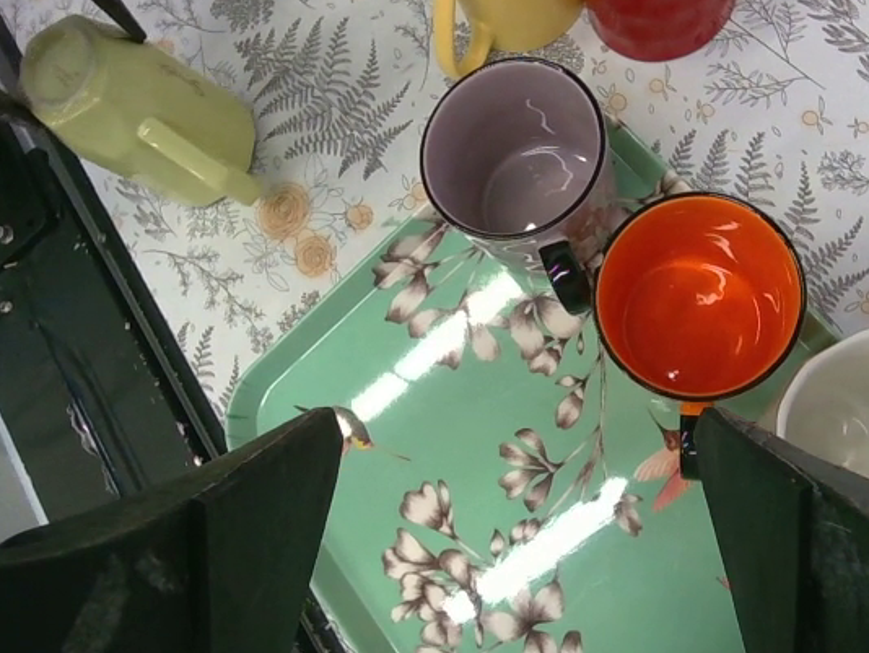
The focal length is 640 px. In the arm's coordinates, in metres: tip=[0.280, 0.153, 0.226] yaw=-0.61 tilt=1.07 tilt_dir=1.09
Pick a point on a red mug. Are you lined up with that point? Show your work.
Red mug: pixel (661, 2)
Spot straight below the gripper: (601, 447)
Gap right in the image ≈ 0.044 m
Gap up in the image ≈ 0.226 m
Image right, in the arm's axes = (cos(yaw), sin(yaw)) = (cos(-0.61), sin(-0.61)) = (0.820, -0.573)
Image up, in the arm's axes = (-sin(yaw), cos(yaw)) = (0.573, 0.820)
Move = gap right × image right + gap up × image up = 0.044 × (0.820, -0.573) + 0.226 × (0.573, 0.820) = (0.166, 0.160) m
New position = tip + move = (0.280, 0.153) + (0.166, 0.160) = (0.446, 0.313) m
Length of the move = √(0.166² + 0.160²) = 0.231 m
Lined up (within 0.02 m)? 0.231 ≥ 0.02, so no
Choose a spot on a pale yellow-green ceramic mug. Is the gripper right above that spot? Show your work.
Pale yellow-green ceramic mug: pixel (135, 113)
Spot straight below the gripper: (601, 447)
Gap right in the image ≈ -0.241 m
Gap up in the image ≈ 0.181 m
Image right, in the arm's axes = (cos(yaw), sin(yaw)) = (cos(-0.61), sin(-0.61)) = (0.820, -0.573)
Image up, in the arm's axes = (-sin(yaw), cos(yaw)) = (0.573, 0.820)
Move = gap right × image right + gap up × image up = -0.241 × (0.820, -0.573) + 0.181 × (0.573, 0.820) = (-0.094, 0.287) m
New position = tip + move = (0.280, 0.153) + (-0.094, 0.287) = (0.186, 0.440) m
Length of the move = √((-0.094)² + 0.287²) = 0.302 m
Lined up (within 0.02 m)? 0.302 ≥ 0.02, so no
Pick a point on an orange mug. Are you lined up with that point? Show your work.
Orange mug: pixel (700, 292)
Spot straight below the gripper: (601, 447)
Gap right in the image ≈ 0.058 m
Gap up in the image ≈ 0.082 m
Image right, in the arm's axes = (cos(yaw), sin(yaw)) = (cos(-0.61), sin(-0.61)) = (0.820, -0.573)
Image up, in the arm's axes = (-sin(yaw), cos(yaw)) = (0.573, 0.820)
Move = gap right × image right + gap up × image up = 0.058 × (0.820, -0.573) + 0.082 × (0.573, 0.820) = (0.095, 0.034) m
New position = tip + move = (0.280, 0.153) + (0.095, 0.034) = (0.375, 0.187) m
Length of the move = √(0.095² + 0.034²) = 0.101 m
Lined up (within 0.02 m)? 0.101 ≥ 0.02, so no
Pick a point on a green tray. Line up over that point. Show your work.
Green tray: pixel (508, 580)
Spot straight below the gripper: (601, 447)
Gap right in the image ≈ -0.053 m
Gap up in the image ≈ -0.072 m
Image right, in the arm's axes = (cos(yaw), sin(yaw)) = (cos(-0.61), sin(-0.61)) = (0.820, -0.573)
Image up, in the arm's axes = (-sin(yaw), cos(yaw)) = (0.573, 0.820)
Move = gap right × image right + gap up × image up = -0.053 × (0.820, -0.573) + (-0.072) × (0.573, 0.820) = (-0.085, -0.029) m
New position = tip + move = (0.280, 0.153) + (-0.085, -0.029) = (0.195, 0.124) m
Length of the move = √((-0.085)² + (-0.029)²) = 0.090 m
Lined up already (within 0.02 m)? 0.090 ≥ 0.02, so no
